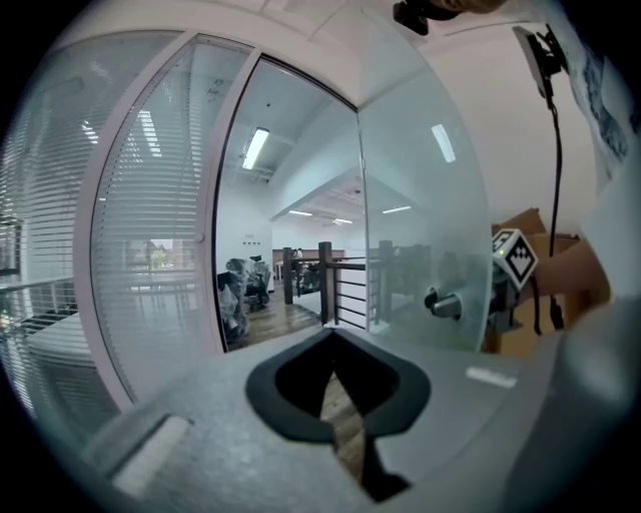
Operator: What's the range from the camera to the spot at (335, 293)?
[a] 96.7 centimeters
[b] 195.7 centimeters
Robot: b
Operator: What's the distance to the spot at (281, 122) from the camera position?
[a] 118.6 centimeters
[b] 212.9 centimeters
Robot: b
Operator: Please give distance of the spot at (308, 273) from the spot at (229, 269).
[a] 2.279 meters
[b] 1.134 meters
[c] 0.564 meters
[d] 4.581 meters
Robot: a
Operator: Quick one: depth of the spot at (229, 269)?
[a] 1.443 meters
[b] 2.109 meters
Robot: a
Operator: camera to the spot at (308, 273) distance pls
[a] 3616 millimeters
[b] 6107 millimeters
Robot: a
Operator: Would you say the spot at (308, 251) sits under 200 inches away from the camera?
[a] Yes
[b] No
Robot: a
